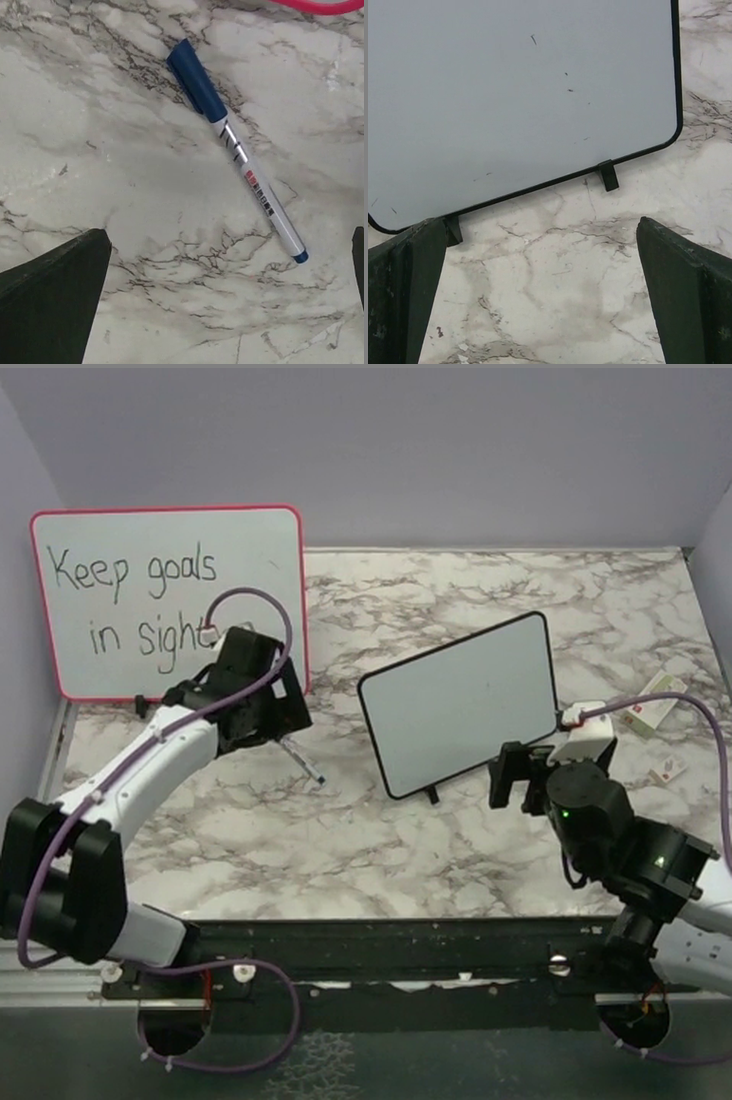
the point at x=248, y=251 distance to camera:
9.5 in
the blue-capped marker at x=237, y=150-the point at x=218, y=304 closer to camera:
the blue-capped marker at x=237, y=150
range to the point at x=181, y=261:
9.5 in
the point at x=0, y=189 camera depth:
8.8 in
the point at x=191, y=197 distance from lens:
9.0 in
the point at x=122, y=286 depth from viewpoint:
9.6 in
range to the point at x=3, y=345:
3.5 in
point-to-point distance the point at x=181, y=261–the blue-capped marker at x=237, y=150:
2.9 in
